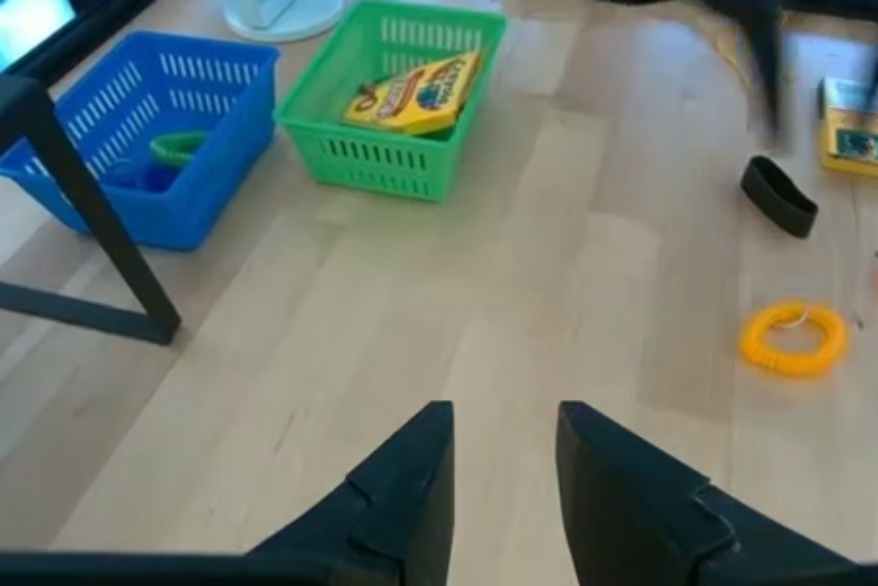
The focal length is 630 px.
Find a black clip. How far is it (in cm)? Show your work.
Position in the image: (775, 196)
Endpoints: (748, 166), (811, 230)
Size in pixels = √((811 - 748)² + (230 - 166)²) = 90 px
Physical size ≈ 5.6 cm
Distance from the camera = focal length · physical size / size in pixels = 630 · 5.6 / 90 = 39.2 cm
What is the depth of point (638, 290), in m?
0.361
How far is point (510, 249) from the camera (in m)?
0.382
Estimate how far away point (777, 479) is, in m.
0.290
